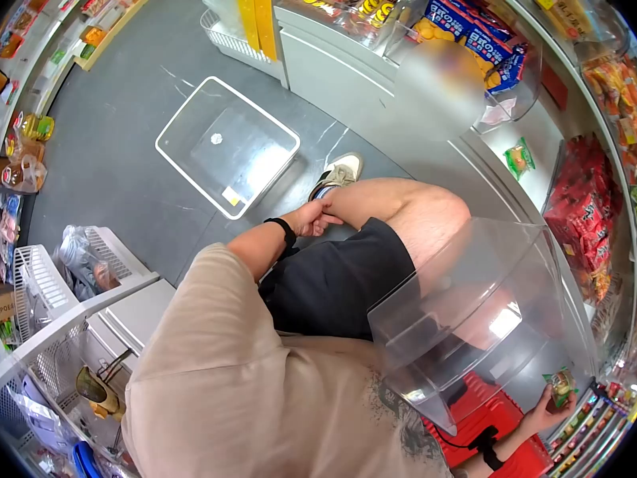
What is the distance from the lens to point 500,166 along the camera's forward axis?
1.285 feet

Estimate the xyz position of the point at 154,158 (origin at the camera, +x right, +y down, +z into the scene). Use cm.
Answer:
(-67.8, -32.4, 80.5)

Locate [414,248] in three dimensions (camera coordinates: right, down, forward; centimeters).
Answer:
(14.4, 1.5, 35.0)

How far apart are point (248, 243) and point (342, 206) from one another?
0.255 m

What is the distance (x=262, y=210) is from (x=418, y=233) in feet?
1.946

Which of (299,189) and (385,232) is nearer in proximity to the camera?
(385,232)

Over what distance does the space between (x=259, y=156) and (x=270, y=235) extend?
448 millimetres

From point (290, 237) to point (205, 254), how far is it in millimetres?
231

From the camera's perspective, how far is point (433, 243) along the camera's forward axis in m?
0.343

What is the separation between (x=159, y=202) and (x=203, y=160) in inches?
10.07

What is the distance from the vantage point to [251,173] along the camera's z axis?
777 mm

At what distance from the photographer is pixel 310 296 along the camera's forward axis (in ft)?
1.279

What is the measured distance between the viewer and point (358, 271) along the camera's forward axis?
0.377 m

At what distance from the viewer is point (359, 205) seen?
0.485 m

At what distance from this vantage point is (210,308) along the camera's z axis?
0.204 meters

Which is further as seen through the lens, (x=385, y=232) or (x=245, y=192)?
(x=245, y=192)

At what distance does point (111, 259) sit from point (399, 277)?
96.8 cm

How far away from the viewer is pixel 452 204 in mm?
358

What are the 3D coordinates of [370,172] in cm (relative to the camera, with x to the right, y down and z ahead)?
(18.2, -22.9, 81.5)

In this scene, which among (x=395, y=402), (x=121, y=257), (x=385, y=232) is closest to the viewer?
(x=395, y=402)

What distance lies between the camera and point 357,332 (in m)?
0.364

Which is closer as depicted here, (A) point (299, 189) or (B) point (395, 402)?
(B) point (395, 402)

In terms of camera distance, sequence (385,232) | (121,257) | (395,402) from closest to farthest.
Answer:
1. (395,402)
2. (385,232)
3. (121,257)
